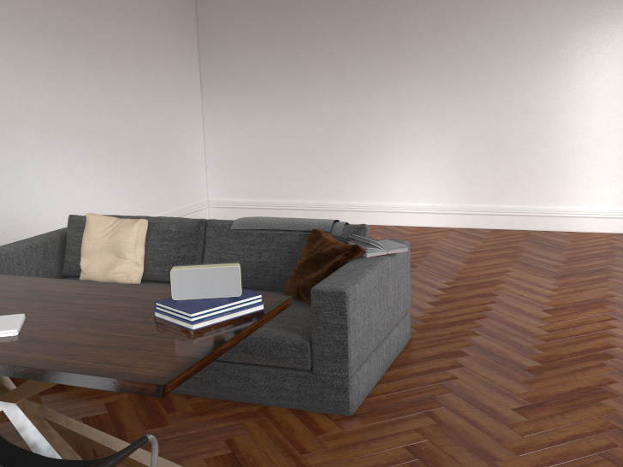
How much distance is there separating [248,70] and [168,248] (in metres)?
4.48

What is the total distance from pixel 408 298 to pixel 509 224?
12.4 feet

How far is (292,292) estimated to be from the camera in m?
4.45

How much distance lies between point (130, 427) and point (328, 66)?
5.76m

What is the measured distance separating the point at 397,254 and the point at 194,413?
1.50 m

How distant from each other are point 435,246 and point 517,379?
342 cm

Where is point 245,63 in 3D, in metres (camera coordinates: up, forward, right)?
(2.02, 8.99, -0.79)

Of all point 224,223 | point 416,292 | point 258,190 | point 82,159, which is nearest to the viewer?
point 224,223

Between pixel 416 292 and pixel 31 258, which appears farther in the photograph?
pixel 416 292

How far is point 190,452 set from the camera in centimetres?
347

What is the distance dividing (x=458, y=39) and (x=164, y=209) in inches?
147

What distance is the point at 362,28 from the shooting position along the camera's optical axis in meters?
8.40

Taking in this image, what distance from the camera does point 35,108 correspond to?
6.61 meters

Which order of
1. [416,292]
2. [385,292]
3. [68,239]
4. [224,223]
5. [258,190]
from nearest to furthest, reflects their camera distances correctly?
[385,292] < [224,223] < [68,239] < [416,292] < [258,190]

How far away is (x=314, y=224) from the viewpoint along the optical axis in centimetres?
468

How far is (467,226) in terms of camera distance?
8.38 metres

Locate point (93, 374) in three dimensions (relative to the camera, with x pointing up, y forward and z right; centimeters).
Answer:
(-45, 240, -69)

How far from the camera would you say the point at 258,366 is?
3.95m

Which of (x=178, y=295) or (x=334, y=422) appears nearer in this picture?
(x=178, y=295)

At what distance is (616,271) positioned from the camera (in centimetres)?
633

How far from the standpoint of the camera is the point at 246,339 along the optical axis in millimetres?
3925

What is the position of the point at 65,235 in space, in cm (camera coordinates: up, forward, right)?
(-1, 540, -176)

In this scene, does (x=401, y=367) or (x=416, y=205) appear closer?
(x=401, y=367)
